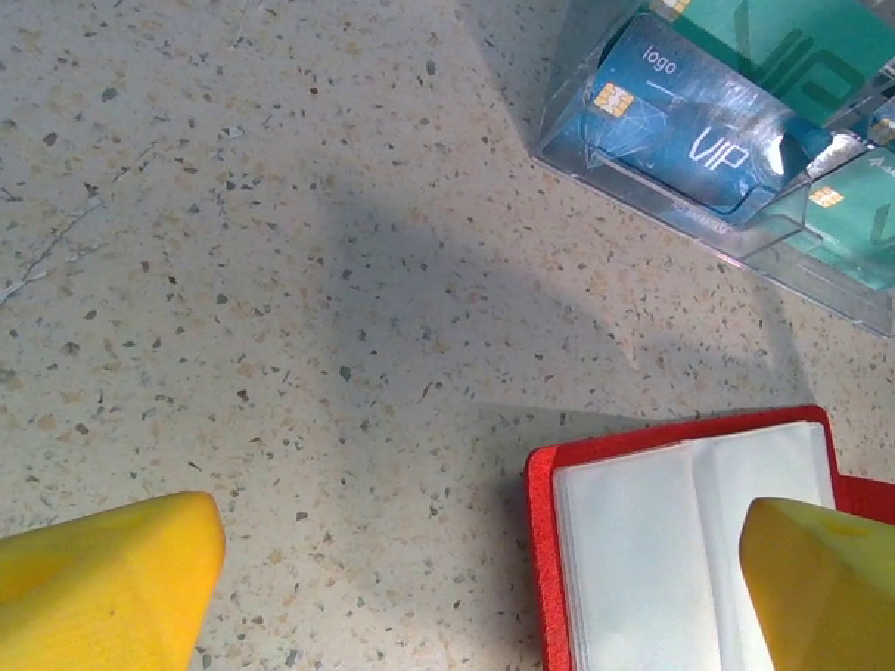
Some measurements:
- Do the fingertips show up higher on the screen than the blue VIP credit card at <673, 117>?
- no
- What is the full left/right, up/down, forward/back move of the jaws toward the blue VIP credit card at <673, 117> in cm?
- 6.3 cm to the right, 4.6 cm up and 13.2 cm forward
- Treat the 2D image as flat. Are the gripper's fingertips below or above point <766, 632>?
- above
